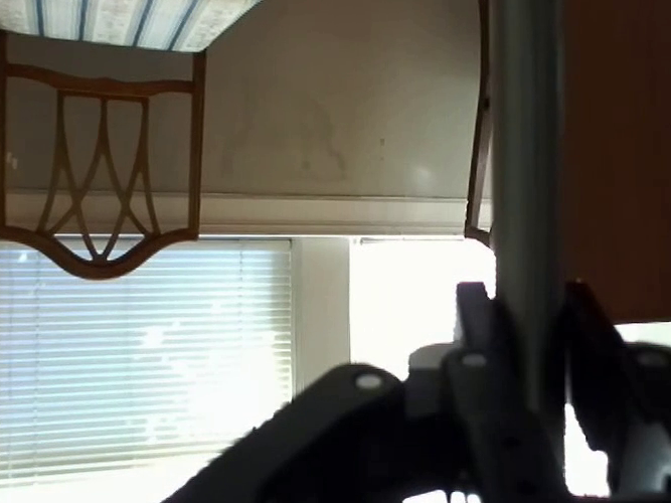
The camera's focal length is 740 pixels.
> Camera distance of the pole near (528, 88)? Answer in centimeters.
14.2 cm
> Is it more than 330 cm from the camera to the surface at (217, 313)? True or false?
false
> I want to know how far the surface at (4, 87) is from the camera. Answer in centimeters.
150.4 cm
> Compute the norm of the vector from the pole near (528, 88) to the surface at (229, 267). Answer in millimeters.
1626 mm
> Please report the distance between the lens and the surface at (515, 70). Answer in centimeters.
14.3 cm
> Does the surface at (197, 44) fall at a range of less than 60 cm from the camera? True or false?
false
